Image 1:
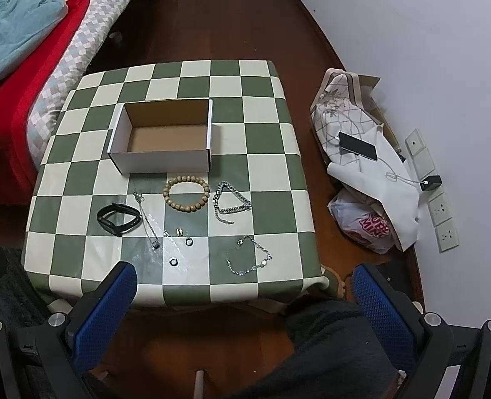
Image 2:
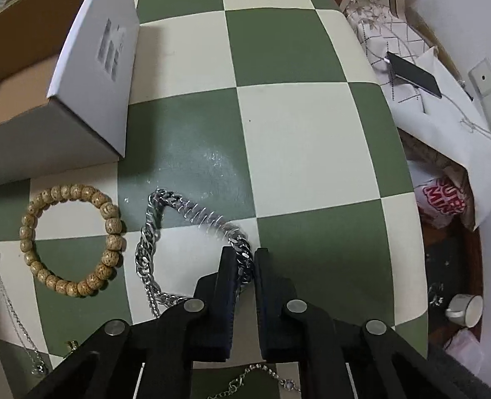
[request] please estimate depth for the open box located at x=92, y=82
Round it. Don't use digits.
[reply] ten centimetres
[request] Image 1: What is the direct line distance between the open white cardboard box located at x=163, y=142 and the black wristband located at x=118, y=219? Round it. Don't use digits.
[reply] eighteen centimetres
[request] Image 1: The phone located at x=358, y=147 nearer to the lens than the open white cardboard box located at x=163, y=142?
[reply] no
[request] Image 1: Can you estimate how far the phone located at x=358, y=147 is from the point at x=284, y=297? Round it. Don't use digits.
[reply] sixty-four centimetres
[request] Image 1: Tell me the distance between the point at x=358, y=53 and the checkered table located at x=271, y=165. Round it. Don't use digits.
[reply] one hundred four centimetres
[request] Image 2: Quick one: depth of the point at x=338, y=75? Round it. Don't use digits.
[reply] fifteen centimetres
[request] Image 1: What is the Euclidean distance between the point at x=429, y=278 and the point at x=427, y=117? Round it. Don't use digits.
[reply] fifty-eight centimetres
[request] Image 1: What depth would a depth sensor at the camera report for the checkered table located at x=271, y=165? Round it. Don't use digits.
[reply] forty-nine centimetres
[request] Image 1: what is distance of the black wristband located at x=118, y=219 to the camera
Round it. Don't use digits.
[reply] forty-two centimetres
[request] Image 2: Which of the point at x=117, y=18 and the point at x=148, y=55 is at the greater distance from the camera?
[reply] the point at x=148, y=55
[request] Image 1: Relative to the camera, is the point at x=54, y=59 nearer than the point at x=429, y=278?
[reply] yes
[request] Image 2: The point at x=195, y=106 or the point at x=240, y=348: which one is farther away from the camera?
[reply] the point at x=195, y=106
